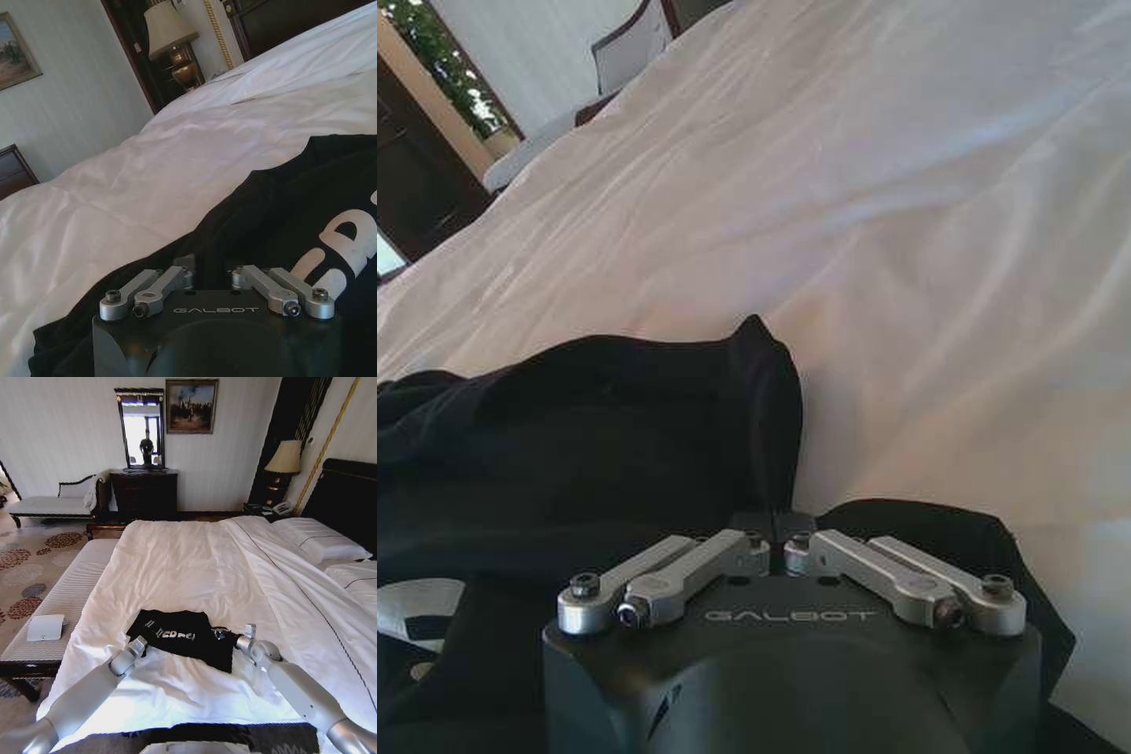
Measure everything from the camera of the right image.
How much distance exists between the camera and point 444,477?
0.967ft

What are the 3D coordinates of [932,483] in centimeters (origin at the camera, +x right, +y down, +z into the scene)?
(5.6, 3.4, 19.6)

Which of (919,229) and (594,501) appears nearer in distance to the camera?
(594,501)

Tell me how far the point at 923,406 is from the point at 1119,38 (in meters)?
0.278

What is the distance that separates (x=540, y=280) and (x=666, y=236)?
137 millimetres

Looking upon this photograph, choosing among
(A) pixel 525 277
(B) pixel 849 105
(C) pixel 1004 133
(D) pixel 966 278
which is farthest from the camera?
(A) pixel 525 277

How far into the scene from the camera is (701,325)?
0.322 metres

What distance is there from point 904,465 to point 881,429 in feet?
0.064

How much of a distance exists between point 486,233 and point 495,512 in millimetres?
603

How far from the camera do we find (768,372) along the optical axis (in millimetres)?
238

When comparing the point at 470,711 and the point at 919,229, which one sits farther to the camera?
the point at 919,229

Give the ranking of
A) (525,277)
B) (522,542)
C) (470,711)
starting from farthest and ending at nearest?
(525,277), (522,542), (470,711)

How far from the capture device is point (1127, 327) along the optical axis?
0.201 metres

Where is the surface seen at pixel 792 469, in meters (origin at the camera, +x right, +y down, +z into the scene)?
(0.014, 0.033, 0.219)

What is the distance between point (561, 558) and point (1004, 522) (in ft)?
0.470

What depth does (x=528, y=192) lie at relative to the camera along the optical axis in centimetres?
81.9

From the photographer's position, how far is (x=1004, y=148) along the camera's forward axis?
0.326m

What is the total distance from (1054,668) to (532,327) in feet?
1.244

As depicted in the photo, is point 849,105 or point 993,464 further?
point 849,105

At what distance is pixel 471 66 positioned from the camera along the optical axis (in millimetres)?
3978

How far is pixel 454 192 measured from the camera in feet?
15.140

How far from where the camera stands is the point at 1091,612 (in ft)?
0.480

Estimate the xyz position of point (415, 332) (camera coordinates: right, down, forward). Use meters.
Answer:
(-0.339, -0.045, 0.604)
